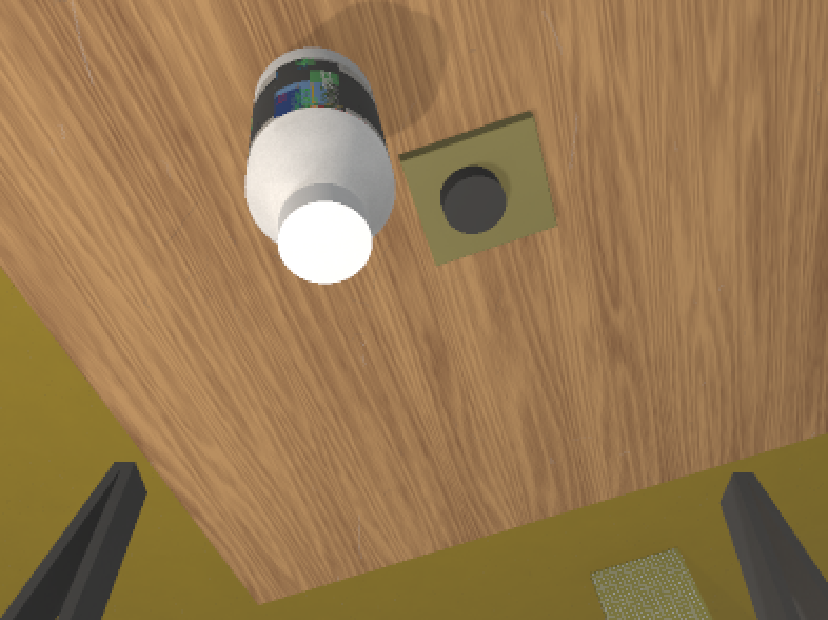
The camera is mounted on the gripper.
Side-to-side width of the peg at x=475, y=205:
0.030 m
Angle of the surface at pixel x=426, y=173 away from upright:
90 deg
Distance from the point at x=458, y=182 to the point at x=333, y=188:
0.119 m
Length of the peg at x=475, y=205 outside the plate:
0.012 m
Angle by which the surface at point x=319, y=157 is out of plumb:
29 deg
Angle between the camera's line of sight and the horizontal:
55 deg
